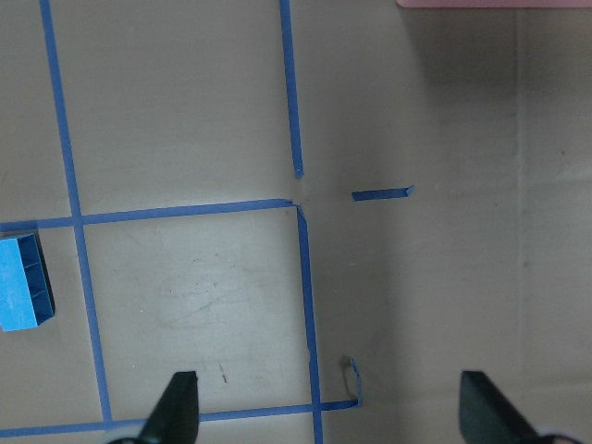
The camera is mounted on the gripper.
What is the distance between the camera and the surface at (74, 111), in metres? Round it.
0.45 m
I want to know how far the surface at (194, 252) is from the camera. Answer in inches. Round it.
18 in
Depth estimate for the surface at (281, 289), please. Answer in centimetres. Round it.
48 cm
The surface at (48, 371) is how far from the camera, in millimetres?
483 mm
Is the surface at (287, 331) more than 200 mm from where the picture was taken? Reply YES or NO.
YES
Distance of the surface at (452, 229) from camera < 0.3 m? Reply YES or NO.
NO
